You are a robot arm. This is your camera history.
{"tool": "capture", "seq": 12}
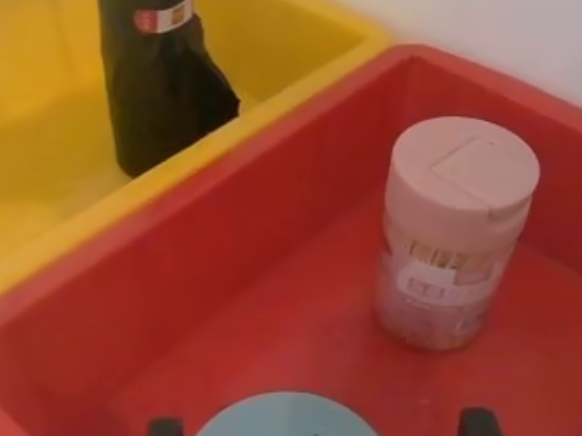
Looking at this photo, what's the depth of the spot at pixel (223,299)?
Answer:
0.277 m
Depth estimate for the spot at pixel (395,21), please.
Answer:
0.335 m
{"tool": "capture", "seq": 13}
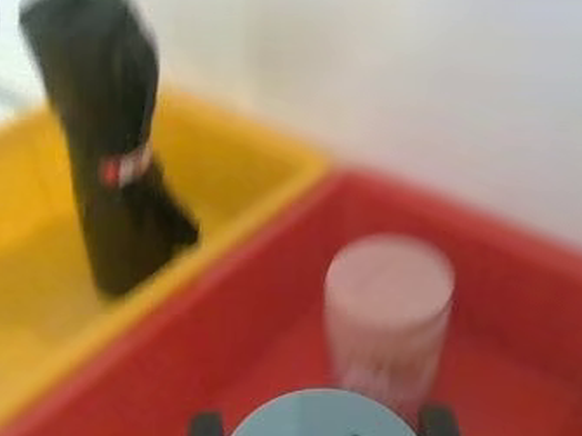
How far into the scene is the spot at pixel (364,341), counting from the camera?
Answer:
0.256 m
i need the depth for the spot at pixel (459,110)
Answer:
0.319 m
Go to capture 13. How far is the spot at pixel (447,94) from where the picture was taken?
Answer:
0.319 m
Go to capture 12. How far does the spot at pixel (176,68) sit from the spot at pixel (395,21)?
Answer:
0.110 m
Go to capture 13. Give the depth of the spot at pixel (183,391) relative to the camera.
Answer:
0.294 m
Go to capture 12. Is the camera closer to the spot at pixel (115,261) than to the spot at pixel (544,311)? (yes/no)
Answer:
yes
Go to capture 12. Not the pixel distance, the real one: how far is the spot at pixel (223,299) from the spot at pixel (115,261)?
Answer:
0.068 m
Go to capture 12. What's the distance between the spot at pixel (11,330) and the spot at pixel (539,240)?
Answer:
0.222 m
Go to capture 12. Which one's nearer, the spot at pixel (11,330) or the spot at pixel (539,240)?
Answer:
the spot at pixel (11,330)
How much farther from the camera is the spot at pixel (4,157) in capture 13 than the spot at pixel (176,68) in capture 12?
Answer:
0.094 m
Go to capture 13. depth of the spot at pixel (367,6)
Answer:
0.322 m
